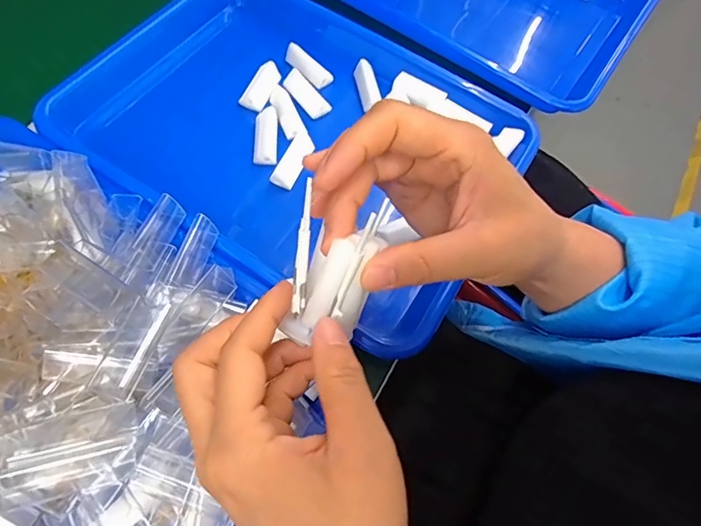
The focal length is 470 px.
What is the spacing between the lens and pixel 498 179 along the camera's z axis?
0.21m

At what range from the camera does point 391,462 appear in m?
0.17

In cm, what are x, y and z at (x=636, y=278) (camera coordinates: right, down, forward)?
(15.0, 0.8, 25.8)

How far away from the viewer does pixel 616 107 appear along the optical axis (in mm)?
1743

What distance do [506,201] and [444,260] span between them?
0.04 meters

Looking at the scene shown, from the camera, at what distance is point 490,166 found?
0.680ft

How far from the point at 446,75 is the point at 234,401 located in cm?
34.4

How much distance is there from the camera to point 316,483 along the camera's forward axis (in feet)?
0.52

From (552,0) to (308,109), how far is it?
0.37m

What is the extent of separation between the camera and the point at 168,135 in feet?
1.24

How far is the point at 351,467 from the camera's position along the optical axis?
0.17m

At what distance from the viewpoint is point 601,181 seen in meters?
1.96

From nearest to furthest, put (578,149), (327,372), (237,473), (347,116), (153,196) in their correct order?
(237,473), (327,372), (153,196), (347,116), (578,149)

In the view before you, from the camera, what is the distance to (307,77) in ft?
1.35

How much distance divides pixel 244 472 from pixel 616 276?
22.0 cm

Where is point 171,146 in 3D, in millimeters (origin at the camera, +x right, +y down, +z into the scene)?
(-149, -96, 378)

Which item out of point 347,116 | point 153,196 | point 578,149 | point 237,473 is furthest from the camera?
point 578,149

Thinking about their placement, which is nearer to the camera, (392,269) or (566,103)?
(392,269)

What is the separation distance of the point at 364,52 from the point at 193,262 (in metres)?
0.26

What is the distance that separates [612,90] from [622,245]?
174.4 cm

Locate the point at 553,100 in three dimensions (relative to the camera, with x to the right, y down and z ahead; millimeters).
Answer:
(171, -138, 410)

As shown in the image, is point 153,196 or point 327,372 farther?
point 153,196

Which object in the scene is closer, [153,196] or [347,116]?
[153,196]
